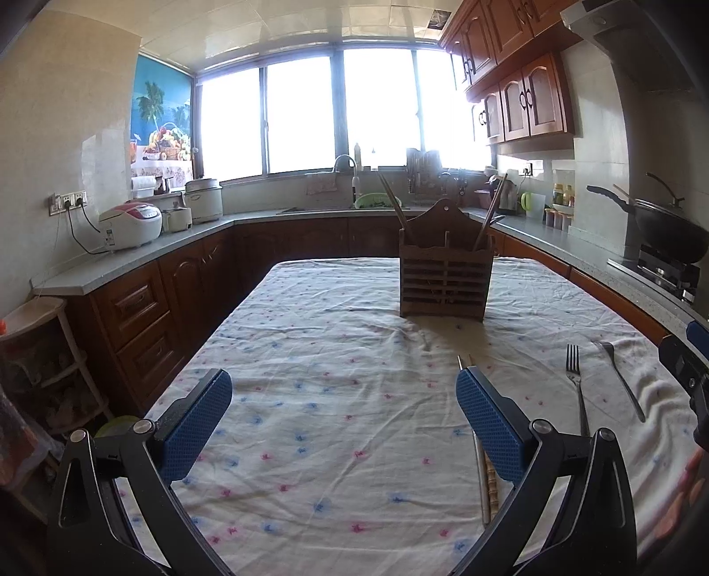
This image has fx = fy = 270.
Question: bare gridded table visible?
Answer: nope

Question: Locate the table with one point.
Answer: (337, 337)

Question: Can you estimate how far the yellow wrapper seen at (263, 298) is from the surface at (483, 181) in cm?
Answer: no yellow wrapper visible

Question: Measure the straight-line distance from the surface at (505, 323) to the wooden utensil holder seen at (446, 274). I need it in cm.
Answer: about 13.3 centimetres

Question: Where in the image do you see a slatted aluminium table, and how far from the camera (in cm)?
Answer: slatted aluminium table not visible

